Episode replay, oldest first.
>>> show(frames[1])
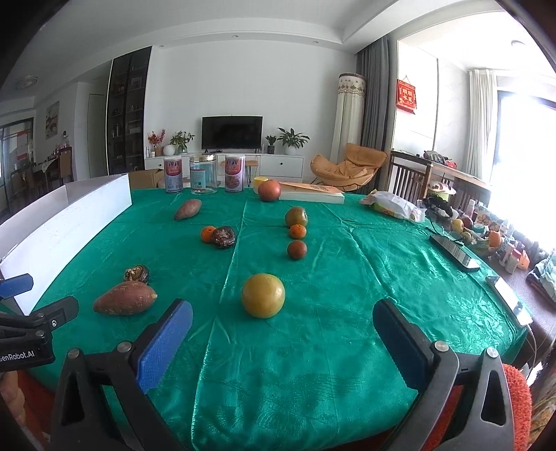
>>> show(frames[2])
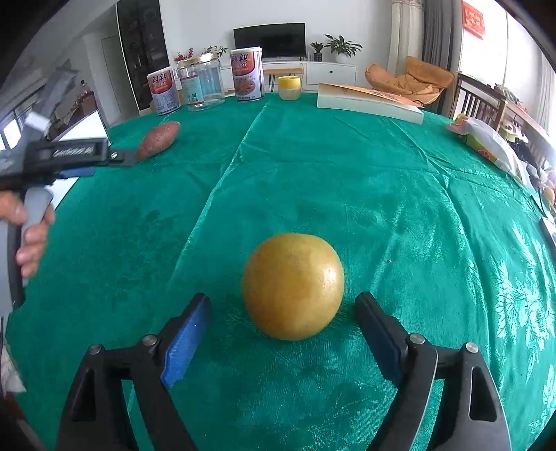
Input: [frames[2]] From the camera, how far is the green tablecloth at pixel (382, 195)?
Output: 6.9 inches.
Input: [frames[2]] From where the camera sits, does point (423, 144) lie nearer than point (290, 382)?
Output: No.
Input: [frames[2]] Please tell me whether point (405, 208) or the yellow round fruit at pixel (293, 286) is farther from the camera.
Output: Point (405, 208).
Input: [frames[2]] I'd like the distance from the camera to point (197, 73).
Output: 12.1 inches.
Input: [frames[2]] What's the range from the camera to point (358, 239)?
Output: 5.8 inches.
